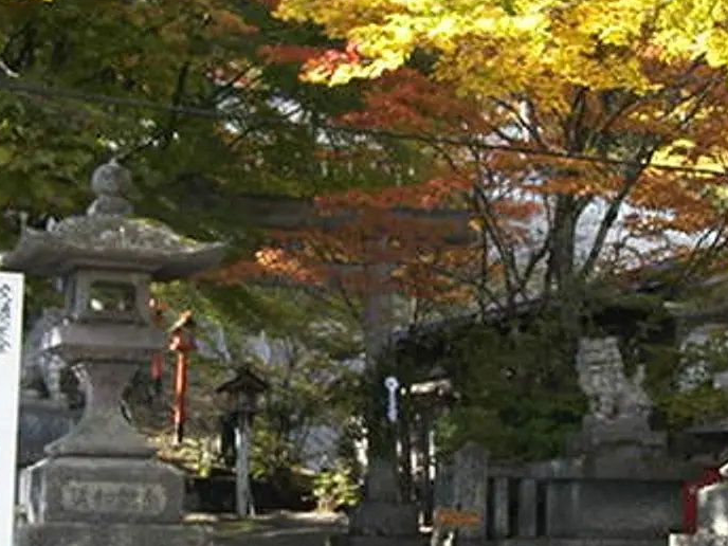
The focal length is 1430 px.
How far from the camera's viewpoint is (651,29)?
13.1 metres

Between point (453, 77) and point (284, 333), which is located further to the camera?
point (284, 333)

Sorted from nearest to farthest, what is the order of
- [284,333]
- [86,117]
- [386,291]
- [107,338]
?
[107,338] → [86,117] → [386,291] → [284,333]

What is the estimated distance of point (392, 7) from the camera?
13.7 metres

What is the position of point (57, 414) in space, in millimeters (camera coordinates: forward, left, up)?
(13067, 2763, -1279)

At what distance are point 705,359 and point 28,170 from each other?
26.3ft

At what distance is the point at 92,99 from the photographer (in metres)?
12.5

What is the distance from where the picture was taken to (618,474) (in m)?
14.8

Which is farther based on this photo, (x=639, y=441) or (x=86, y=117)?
(x=639, y=441)

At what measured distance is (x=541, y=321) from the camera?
17067 mm

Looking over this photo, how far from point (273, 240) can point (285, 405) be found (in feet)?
41.9

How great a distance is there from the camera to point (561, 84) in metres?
14.7

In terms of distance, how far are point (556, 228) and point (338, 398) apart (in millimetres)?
6120

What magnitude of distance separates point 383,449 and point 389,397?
69 cm

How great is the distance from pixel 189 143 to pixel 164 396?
19664mm

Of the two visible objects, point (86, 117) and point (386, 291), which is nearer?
point (86, 117)

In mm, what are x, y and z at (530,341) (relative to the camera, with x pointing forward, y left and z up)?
(16853, -1979, -811)

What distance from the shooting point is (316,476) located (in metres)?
29.9

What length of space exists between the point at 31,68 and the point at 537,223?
34.7ft

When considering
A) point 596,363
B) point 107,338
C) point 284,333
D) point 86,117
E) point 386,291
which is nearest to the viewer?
point 107,338

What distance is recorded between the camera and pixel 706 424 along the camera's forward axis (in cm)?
1609

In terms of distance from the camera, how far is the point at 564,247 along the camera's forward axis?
1773cm

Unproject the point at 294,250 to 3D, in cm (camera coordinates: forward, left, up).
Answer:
(1911, 92, 30)
